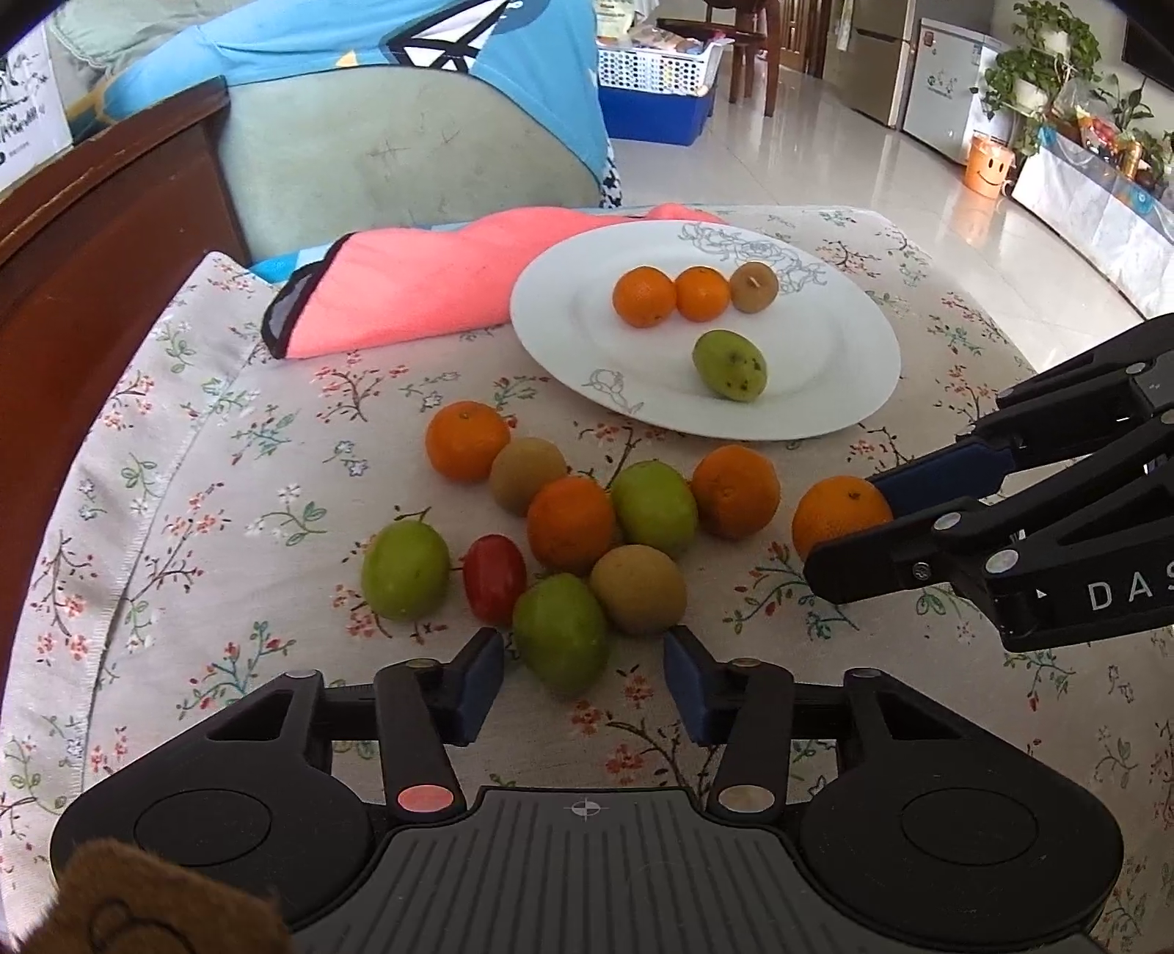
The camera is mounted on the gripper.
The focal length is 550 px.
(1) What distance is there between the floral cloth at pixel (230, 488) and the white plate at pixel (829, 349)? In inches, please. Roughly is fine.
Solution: 12 inches
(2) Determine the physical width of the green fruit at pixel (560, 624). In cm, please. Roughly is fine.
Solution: 3 centimeters
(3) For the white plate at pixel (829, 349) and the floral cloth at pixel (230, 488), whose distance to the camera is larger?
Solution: The white plate
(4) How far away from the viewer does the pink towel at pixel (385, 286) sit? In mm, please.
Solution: 268 millimeters
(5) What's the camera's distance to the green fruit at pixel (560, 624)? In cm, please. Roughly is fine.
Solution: 15 centimeters
